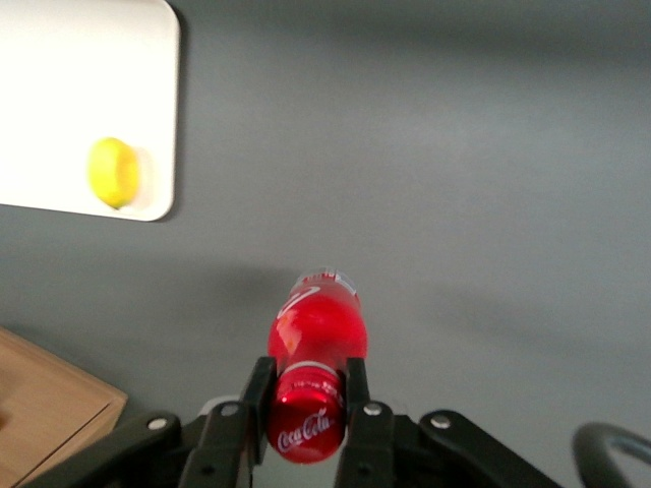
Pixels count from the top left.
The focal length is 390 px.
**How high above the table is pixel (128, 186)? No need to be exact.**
3 centimetres

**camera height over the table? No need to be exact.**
49 centimetres

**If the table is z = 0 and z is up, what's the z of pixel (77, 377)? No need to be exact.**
3 centimetres

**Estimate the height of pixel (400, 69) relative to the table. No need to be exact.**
0 centimetres

